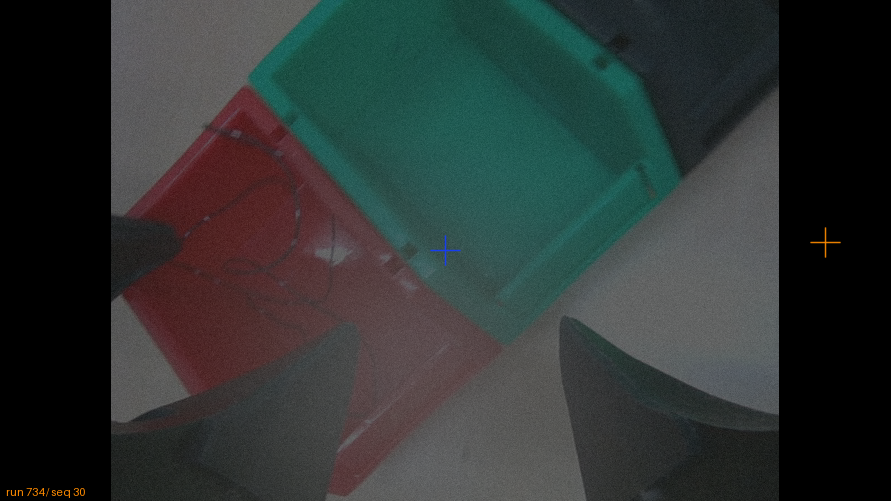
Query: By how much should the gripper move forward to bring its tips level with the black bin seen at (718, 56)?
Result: That'd be 168 millimeters.
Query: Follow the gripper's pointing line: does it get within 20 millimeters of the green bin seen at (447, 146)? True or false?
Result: False.
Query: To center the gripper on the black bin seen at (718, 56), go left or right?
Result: My answer: right.
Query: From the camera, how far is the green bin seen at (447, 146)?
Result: 272 millimeters, roughly.
